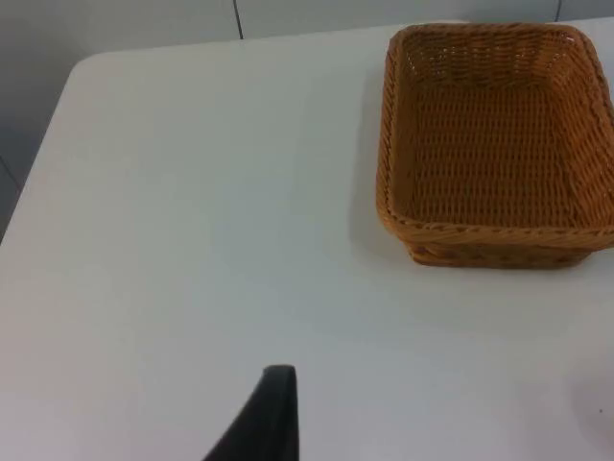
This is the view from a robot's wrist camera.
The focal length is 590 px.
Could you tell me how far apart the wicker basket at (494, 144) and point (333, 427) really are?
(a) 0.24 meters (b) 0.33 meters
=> b
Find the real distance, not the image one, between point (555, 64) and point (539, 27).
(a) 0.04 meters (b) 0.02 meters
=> a
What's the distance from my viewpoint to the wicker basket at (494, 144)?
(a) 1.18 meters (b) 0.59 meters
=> b
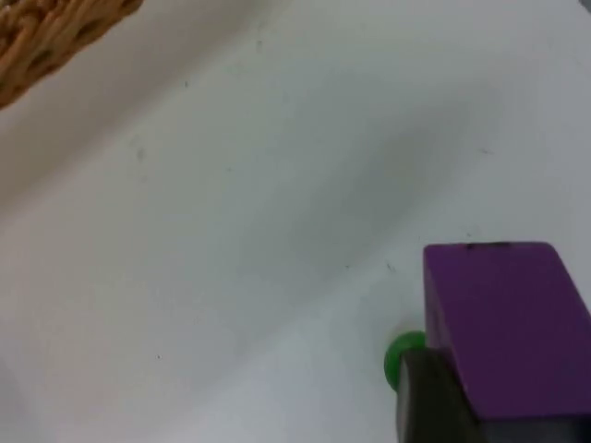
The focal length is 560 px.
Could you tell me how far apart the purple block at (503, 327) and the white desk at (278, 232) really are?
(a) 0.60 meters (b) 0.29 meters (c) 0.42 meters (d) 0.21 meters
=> b
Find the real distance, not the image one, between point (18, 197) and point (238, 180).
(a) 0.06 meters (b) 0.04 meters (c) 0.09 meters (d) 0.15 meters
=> d
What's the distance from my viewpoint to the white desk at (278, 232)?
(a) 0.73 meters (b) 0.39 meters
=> b
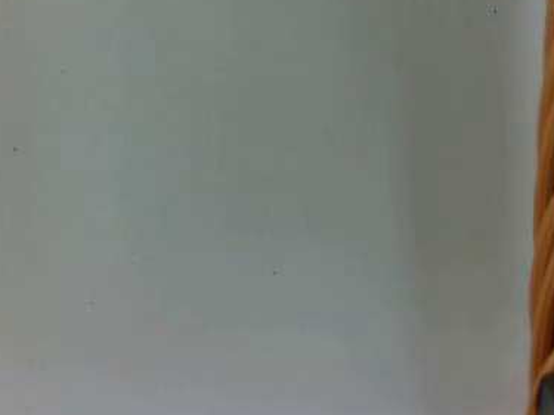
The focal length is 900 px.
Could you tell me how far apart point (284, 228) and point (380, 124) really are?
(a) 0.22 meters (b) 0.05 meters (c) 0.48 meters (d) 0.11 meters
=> b
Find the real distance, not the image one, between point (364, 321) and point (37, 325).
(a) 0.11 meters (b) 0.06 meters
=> a
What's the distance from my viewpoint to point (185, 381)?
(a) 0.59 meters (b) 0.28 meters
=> b
